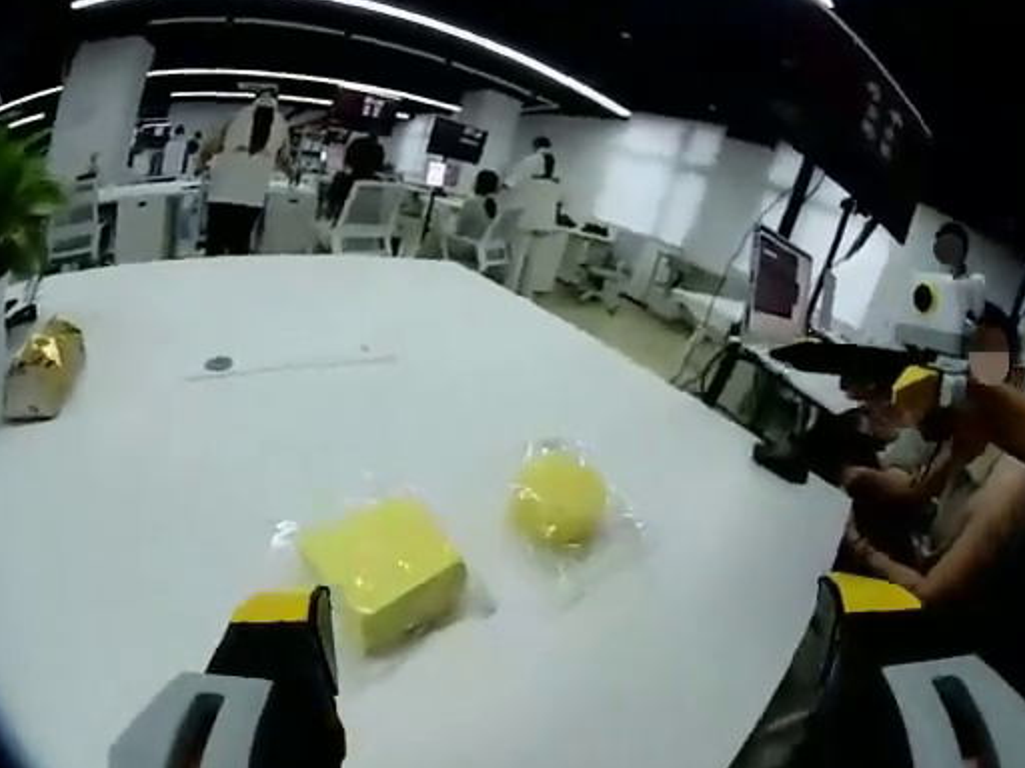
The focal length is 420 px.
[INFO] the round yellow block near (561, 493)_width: 7.5 cm
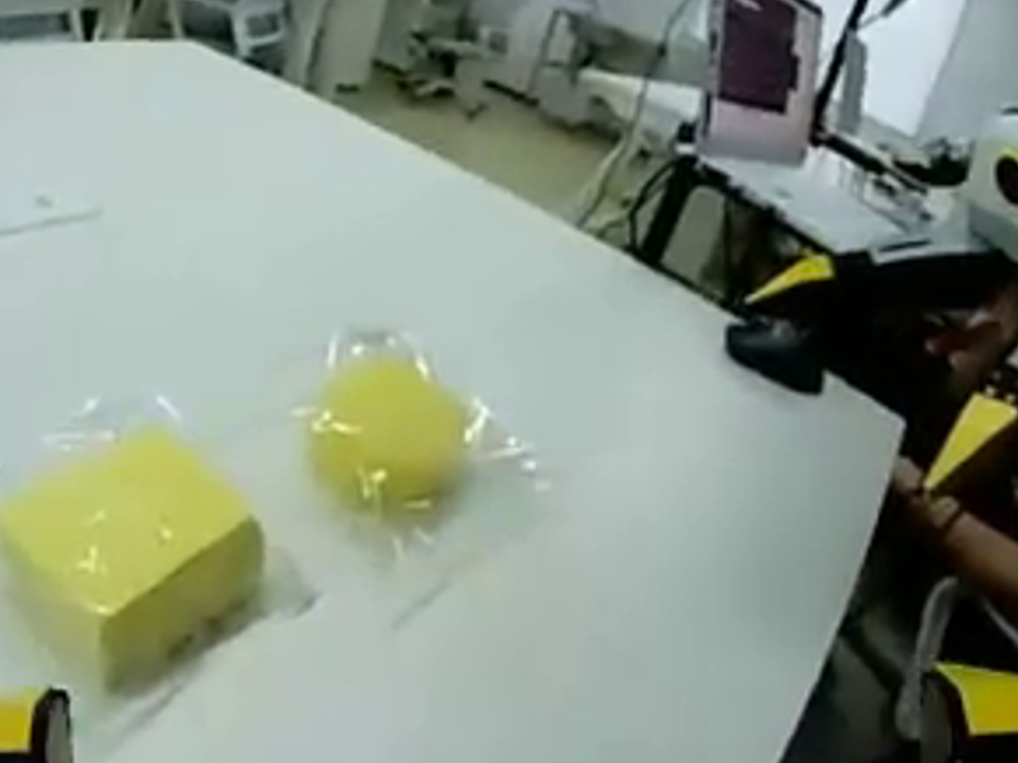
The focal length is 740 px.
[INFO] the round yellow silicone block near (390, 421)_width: 7.2 cm
